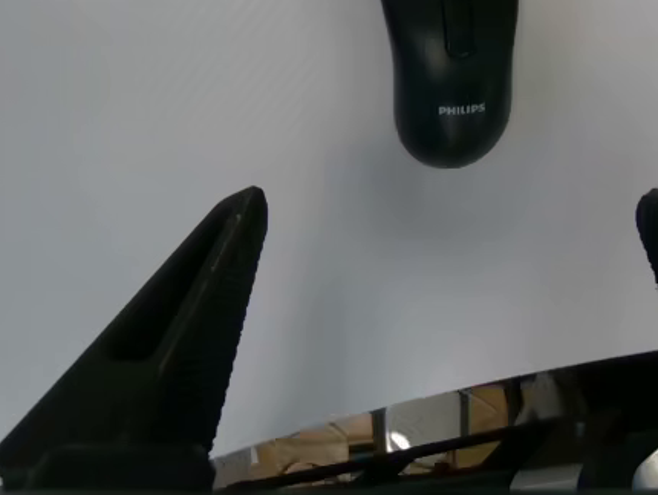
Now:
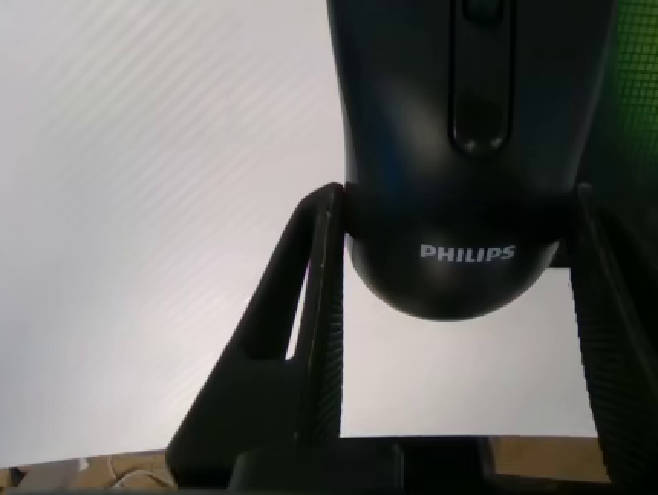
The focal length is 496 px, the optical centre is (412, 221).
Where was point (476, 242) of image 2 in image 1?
on the gripper
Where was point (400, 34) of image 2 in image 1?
moved
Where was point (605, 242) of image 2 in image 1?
on the gripper
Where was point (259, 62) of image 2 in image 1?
out of view
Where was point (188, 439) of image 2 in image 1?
on the gripper
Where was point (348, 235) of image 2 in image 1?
on the gripper
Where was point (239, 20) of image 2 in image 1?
out of view
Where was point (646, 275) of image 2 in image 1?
on the gripper
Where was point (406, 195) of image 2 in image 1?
on the gripper
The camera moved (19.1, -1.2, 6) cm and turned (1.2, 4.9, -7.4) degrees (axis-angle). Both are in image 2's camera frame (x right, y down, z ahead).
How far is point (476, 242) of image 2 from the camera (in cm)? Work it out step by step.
Same point in image 1: it moves with the camera, so can't triangulate
Depth by eye ≈ 10.4 cm
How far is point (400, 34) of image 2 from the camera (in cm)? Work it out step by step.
Same point in image 1: it moved, so can't triangulate
Depth by eye ≈ 8.9 cm
